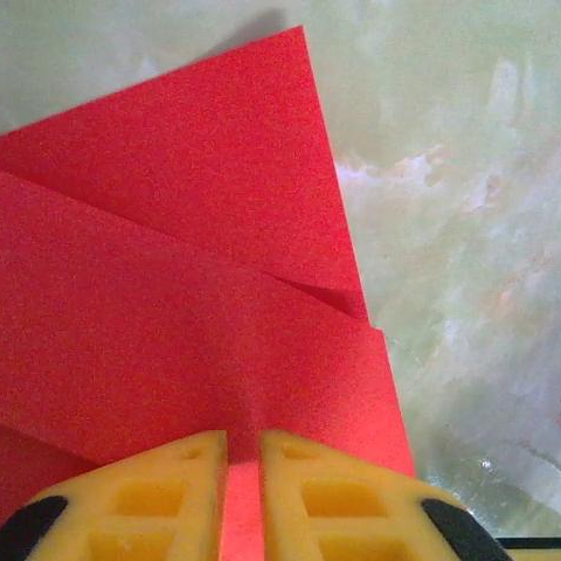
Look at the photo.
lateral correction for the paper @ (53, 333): left
